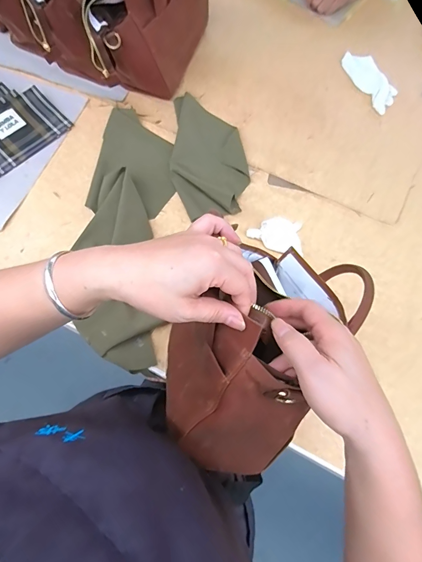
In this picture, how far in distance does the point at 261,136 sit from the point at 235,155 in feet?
0.26

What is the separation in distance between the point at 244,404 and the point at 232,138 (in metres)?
0.56

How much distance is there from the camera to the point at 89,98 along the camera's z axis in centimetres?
73.4

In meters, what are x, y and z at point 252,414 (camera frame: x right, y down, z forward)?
(0.040, 0.127, 0.318)

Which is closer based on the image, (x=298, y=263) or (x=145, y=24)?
(x=298, y=263)

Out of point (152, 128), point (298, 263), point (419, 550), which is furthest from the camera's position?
point (152, 128)

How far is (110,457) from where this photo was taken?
0.23 m

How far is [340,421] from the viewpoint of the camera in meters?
0.23

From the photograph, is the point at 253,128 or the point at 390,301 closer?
the point at 390,301

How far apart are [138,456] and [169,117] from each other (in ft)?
2.23

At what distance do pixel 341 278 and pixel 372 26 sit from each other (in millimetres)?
631

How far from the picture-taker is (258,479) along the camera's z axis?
46.0cm

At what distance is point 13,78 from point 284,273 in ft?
2.39

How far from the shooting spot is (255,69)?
2.470ft

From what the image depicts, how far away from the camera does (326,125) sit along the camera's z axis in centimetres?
71.6

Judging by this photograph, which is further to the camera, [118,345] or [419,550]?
[118,345]

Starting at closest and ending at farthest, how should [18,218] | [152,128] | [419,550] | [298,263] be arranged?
1. [419,550]
2. [298,263]
3. [18,218]
4. [152,128]

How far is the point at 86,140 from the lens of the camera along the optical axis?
69.7cm

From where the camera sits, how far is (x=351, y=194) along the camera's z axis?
0.67 metres

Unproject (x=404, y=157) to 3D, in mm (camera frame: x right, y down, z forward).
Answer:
(398, -254, 687)

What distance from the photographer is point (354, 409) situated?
8.80 inches

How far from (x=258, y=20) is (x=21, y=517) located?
1.00 metres

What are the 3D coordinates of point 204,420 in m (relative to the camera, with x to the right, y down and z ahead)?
(-0.006, 0.135, 0.325)
